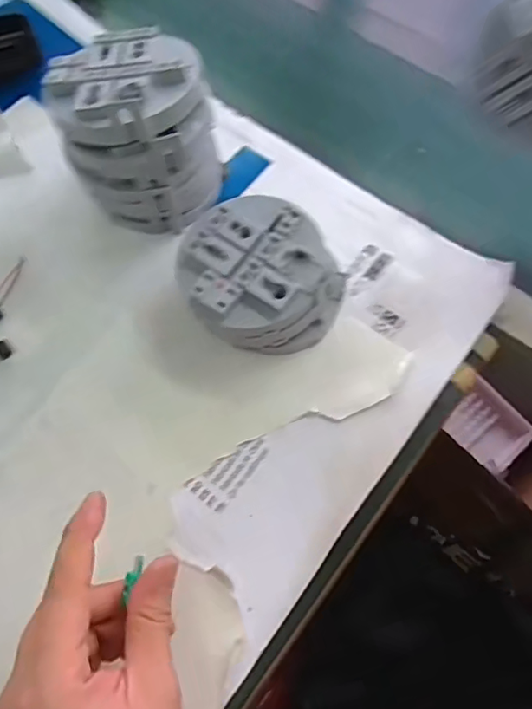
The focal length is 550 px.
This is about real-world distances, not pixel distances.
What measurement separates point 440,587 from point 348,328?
0.338 m

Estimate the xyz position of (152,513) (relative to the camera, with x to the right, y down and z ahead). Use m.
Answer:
(-0.074, 0.104, 0.358)

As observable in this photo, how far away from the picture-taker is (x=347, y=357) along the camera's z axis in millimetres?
408

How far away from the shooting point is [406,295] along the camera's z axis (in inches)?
16.61

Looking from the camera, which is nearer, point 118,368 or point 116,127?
point 116,127

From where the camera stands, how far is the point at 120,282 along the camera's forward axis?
0.426m

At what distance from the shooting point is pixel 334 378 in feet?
1.315

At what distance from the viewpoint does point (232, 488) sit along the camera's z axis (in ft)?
1.210

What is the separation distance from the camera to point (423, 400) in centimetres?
38.1

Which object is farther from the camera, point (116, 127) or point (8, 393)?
point (8, 393)

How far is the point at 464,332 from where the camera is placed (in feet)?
1.312

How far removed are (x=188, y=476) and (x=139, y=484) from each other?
0.107 feet

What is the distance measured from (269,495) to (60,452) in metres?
0.143

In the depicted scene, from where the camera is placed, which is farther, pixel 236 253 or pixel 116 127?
pixel 236 253

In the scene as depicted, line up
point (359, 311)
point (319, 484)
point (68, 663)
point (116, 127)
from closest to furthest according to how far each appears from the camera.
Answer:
point (68, 663)
point (116, 127)
point (319, 484)
point (359, 311)

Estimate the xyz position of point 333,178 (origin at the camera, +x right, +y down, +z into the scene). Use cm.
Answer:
(5.7, -15.0, 46.7)

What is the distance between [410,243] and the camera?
1.436ft

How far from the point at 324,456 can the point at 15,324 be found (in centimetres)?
24.6

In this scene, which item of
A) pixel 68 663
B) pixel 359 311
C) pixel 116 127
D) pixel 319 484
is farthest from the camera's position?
pixel 359 311

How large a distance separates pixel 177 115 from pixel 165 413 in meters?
0.199

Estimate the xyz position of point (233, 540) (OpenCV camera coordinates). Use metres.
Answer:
(-0.021, 0.120, 0.355)

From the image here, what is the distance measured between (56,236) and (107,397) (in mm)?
144

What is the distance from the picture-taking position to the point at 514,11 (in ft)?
1.241
